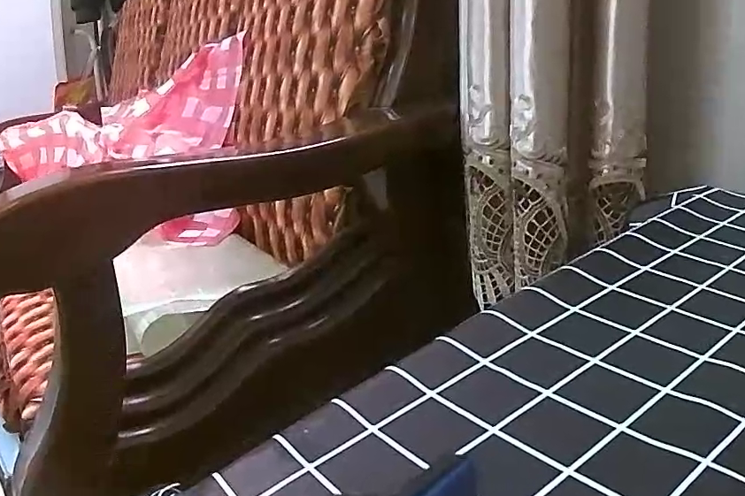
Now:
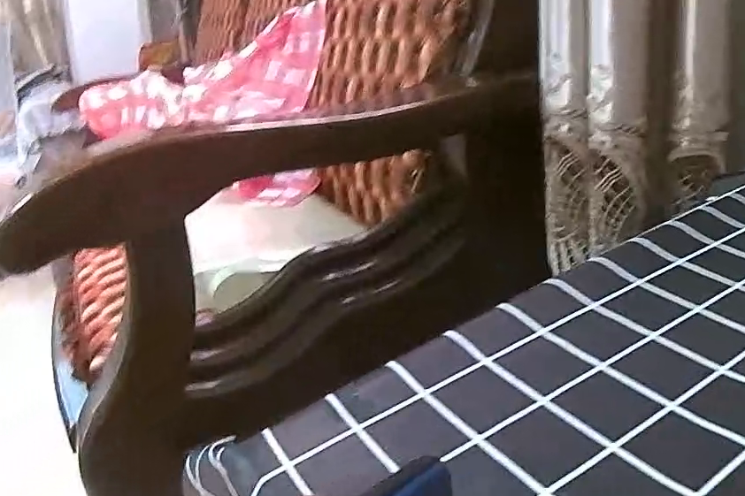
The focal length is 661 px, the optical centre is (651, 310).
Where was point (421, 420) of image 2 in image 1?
[373, 456]
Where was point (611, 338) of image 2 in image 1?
[554, 364]
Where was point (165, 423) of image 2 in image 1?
[98, 474]
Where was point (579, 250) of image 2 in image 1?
[503, 282]
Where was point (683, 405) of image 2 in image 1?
[632, 426]
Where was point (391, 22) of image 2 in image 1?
[310, 56]
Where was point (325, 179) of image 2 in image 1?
[245, 218]
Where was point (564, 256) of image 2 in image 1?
[489, 288]
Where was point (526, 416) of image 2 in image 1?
[479, 446]
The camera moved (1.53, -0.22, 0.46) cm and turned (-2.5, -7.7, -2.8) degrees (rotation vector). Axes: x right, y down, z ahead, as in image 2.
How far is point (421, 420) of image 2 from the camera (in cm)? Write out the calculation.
In image 1: (373, 456)
Lens distortion: too large to triangulate
Estimated depth ≈ 29.1 cm
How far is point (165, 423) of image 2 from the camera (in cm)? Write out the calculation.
In image 1: (98, 474)
Lens distortion: too large to triangulate
Estimated depth ≈ 48.4 cm
